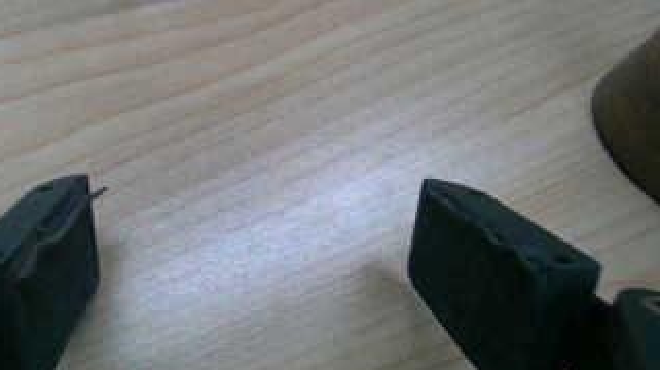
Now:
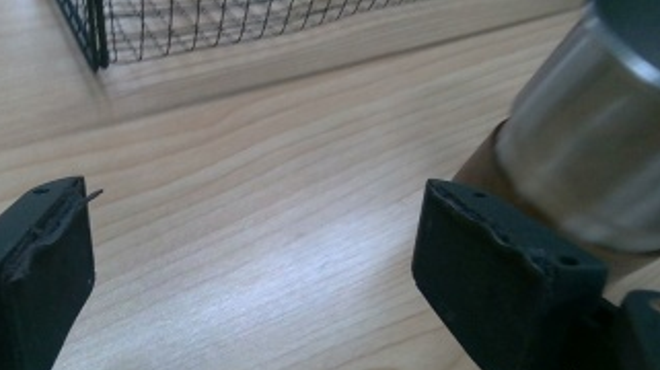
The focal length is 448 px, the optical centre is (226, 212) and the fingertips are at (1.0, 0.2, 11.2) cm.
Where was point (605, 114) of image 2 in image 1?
out of view
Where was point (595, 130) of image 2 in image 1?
out of view
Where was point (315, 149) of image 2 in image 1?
[404, 41]
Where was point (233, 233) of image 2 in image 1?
[294, 154]
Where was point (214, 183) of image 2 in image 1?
[268, 87]
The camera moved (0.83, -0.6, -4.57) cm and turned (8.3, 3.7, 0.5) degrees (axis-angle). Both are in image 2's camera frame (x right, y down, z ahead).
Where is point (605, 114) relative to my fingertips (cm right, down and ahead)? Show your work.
Same point in image 1: out of view, so can't triangulate
Estimated depth ≈ 12.0 cm
Right of the camera ≈ 10.3 cm
Down from the camera ≈ -2.7 cm
From the fingertips = (right, down, depth) - fingertips = (10.3, -2.7, 12.0) - (1.0, 0.2, 11.2) = (9.3, -2.9, 0.8) cm
Is that point where the fingertips would close? no
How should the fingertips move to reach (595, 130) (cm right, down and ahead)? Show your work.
Same point in image 1: out of view, so can't triangulate
Estimated depth ≈ 12.3 cm
Right of the camera ≈ 10.3 cm
Down from the camera ≈ -2.3 cm
From the fingertips = (right, down, depth) - fingertips = (10.3, -2.3, 12.3) - (1.0, 0.2, 11.2) = (9.3, -2.5, 1.1) cm
Is that point where the fingertips would close? no
